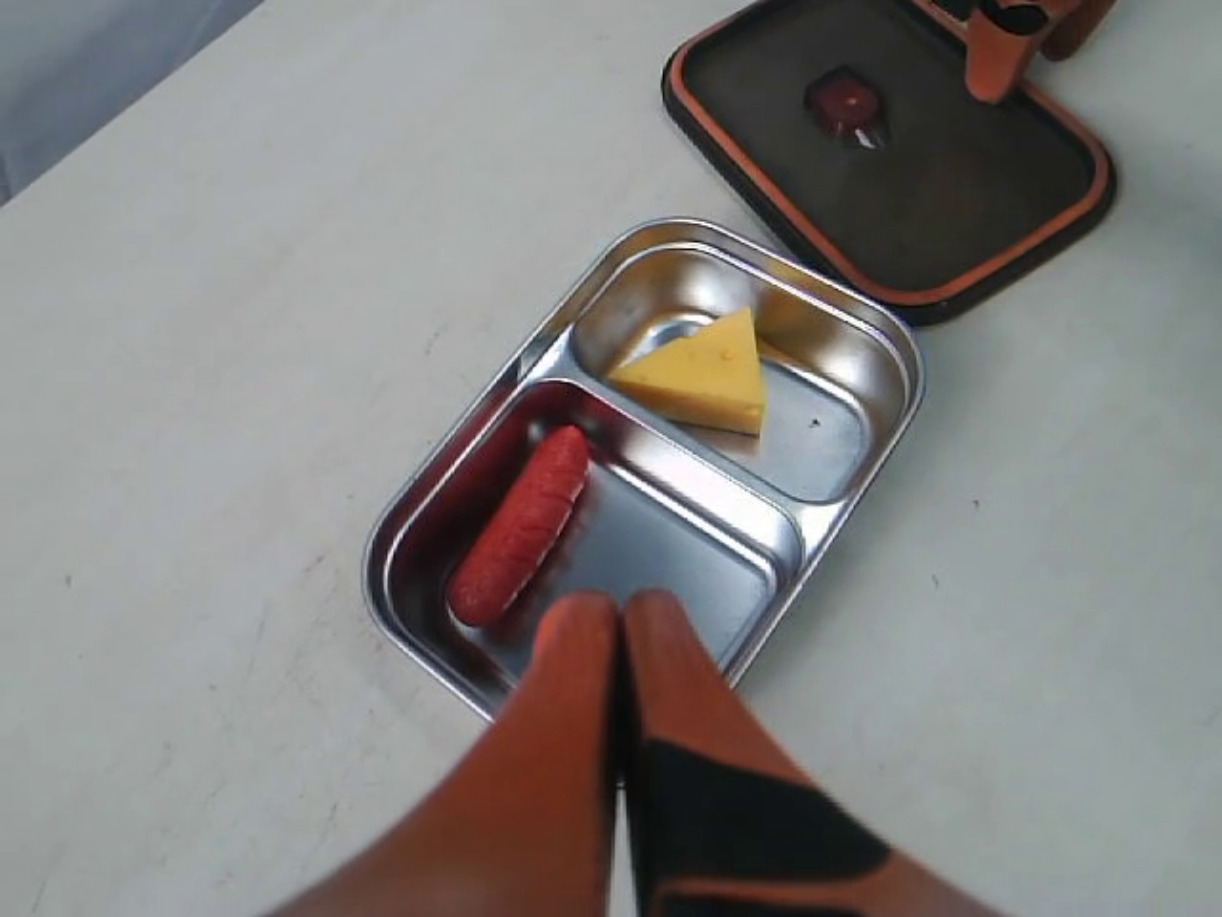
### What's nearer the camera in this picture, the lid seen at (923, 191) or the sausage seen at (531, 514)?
The sausage.

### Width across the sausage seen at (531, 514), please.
3 centimeters.

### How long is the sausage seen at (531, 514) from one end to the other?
9 centimeters.

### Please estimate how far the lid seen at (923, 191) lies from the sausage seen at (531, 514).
26 centimeters.

